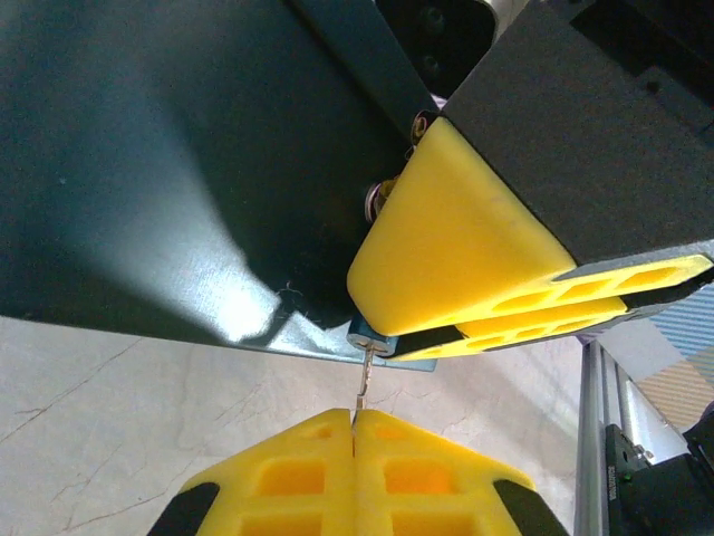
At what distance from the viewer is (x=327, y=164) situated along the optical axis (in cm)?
8.7

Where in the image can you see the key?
[363, 386]

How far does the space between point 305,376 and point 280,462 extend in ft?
0.559

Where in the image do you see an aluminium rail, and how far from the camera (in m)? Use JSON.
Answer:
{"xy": [591, 424], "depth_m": 0.452}

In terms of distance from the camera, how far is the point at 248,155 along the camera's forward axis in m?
0.073

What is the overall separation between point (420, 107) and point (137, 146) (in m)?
0.064

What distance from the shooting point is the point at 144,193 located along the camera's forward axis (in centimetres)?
6.1

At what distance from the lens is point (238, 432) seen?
193mm

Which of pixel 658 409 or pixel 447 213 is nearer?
pixel 447 213

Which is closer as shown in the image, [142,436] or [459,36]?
[459,36]

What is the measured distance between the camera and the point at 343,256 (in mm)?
96

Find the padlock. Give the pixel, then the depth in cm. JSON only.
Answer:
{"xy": [366, 333], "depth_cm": 8.8}

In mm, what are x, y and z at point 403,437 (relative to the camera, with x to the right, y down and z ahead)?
(9, 30, 77)

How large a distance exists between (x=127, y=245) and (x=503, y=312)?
2.41 inches

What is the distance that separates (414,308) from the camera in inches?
3.10

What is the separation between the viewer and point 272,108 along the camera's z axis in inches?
2.94

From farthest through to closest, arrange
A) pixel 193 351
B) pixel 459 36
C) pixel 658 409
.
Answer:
pixel 658 409 > pixel 193 351 > pixel 459 36

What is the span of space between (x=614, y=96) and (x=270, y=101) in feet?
0.182

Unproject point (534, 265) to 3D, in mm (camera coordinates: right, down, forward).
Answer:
(29, -1, 68)

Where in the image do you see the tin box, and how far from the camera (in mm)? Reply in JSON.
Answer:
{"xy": [167, 168], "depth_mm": 63}

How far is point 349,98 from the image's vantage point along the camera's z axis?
8.7 centimetres

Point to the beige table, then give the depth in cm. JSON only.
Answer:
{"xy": [145, 424], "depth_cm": 17.0}
